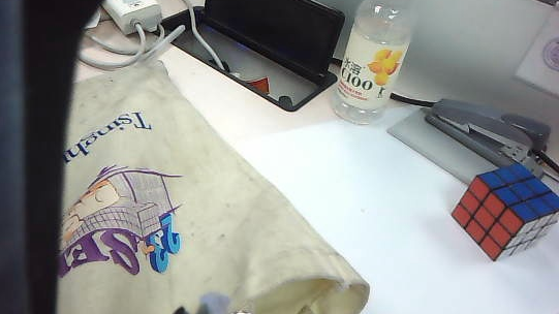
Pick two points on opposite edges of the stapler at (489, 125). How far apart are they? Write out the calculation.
Real size: about 5.3 cm
Edges: (481, 155), (494, 109)
Size in the image = sqrt((494 - 481)^2 + (155 - 109)^2) = 48 px
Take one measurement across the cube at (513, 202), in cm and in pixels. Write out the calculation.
Real size: about 7.9 cm
Edges: (475, 241), (537, 179)
Size in the image = sqrt((537 - 475)^2 + (241 - 179)^2) = 88 px
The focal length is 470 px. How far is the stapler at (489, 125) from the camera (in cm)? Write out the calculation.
Distance from the camera = focal length * real size / size in the image = 470 * 5.3 / 48 = 51.9 cm
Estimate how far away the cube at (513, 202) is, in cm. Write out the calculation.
Distance from the camera = focal length * real size / size in the image = 470 * 7.9 / 88 = 42.2 cm
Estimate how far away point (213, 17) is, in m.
0.714
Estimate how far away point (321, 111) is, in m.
0.573
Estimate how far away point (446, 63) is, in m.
0.568
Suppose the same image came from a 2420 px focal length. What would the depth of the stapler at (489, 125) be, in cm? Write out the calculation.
Distance from the camera = focal length * real size / size in the image = 2420 * 5.3 / 48 = 267.2 cm
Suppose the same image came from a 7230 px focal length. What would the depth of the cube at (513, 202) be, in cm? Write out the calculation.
Distance from the camera = focal length * real size / size in the image = 7230 * 7.9 / 88 = 649.1 cm
